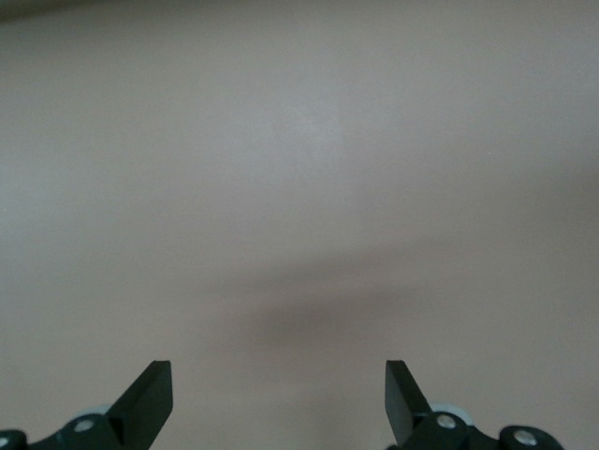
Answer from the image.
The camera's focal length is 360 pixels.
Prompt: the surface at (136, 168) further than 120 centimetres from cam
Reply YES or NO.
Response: NO

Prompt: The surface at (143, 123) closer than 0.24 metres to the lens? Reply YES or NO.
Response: NO

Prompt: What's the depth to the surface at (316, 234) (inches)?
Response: about 23 inches

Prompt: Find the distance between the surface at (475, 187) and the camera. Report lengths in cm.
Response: about 57 centimetres

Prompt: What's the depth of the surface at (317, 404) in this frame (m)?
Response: about 0.62 metres

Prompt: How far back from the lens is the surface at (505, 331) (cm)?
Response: about 60 centimetres

